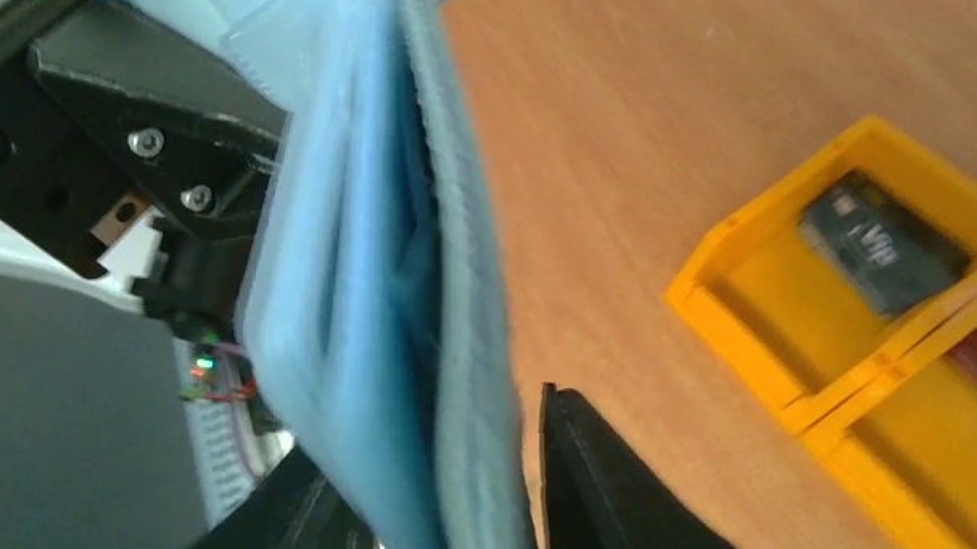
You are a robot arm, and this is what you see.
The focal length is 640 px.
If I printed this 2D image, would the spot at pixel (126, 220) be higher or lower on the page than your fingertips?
higher
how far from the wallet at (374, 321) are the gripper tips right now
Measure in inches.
1.6
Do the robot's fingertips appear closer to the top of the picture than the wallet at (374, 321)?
no
